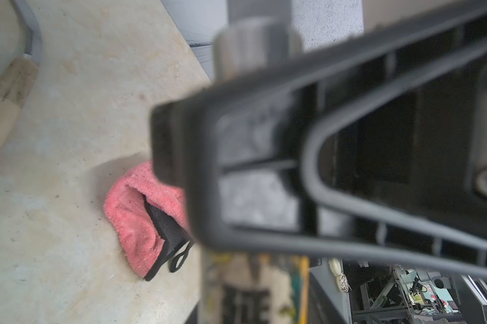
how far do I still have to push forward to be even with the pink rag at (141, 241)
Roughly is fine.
12 cm or so.
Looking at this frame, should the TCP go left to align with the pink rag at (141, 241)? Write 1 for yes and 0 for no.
1
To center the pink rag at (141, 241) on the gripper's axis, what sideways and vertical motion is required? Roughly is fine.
It's 14 cm left and 10 cm down.
